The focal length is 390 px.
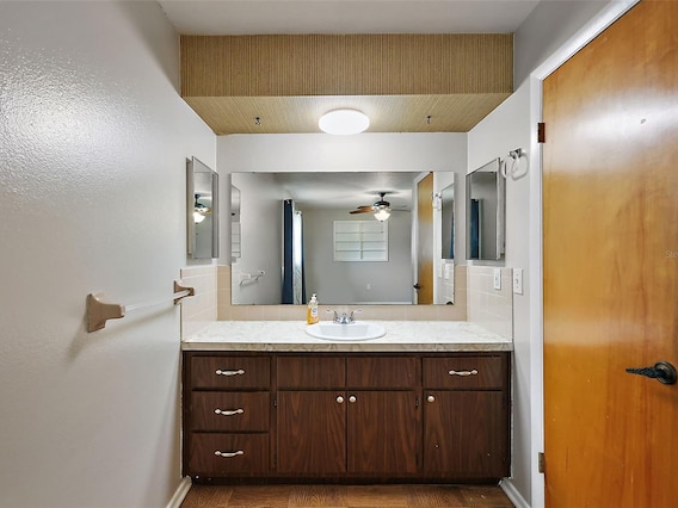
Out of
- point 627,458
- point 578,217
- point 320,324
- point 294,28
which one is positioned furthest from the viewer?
point 320,324

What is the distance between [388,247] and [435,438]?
1.23 meters

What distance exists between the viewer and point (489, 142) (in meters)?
2.28

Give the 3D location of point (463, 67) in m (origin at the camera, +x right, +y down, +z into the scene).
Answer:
(0.64, -0.96, 2.01)

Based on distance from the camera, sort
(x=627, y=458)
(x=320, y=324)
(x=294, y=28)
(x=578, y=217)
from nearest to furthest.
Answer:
(x=627, y=458) < (x=578, y=217) < (x=294, y=28) < (x=320, y=324)

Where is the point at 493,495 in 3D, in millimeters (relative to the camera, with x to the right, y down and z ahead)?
(796, 1251, 2026)

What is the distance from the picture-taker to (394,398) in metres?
2.02

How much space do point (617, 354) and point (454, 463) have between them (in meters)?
1.09

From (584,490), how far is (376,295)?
1480 millimetres

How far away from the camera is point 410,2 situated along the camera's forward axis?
1766 millimetres

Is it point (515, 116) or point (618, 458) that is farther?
point (515, 116)

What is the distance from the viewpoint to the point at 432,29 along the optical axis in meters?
1.96

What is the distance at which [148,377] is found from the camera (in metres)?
1.60

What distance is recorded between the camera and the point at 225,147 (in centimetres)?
260

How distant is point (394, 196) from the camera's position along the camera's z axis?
8.82 feet

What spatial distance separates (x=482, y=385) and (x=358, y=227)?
1.25 meters

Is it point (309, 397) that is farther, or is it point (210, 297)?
point (210, 297)

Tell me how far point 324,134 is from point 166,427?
1.96m

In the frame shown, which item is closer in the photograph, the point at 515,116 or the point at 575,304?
the point at 575,304

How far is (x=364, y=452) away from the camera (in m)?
2.01

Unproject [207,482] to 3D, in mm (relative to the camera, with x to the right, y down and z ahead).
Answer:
(-720, 1242, 2071)

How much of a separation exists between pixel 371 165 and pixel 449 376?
4.67 ft

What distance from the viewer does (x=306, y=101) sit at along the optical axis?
2.07 meters
